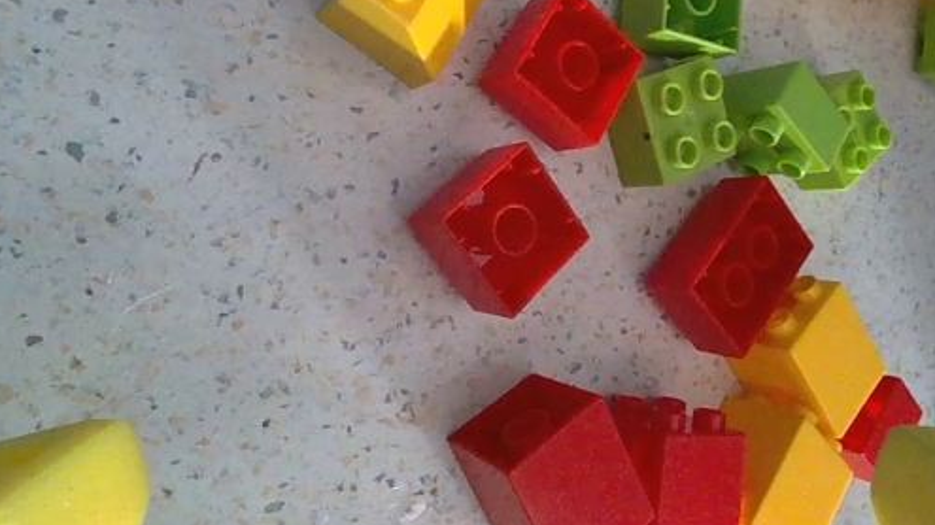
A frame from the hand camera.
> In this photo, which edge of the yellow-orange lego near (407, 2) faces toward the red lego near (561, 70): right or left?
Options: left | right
right
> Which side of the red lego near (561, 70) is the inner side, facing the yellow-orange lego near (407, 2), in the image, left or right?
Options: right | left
left
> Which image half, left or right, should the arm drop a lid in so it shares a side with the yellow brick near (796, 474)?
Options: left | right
right
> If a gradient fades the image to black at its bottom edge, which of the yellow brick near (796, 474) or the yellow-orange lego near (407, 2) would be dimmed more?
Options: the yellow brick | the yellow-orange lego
the yellow brick
